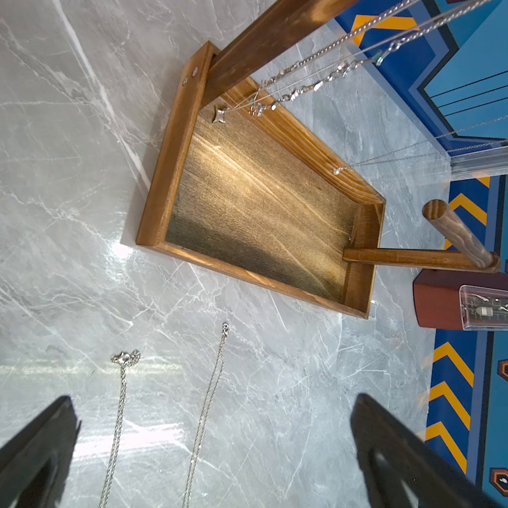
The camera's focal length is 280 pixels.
Figure out the distance from the fingertips to the wooden jewelry stand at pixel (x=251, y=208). about 21 centimeters
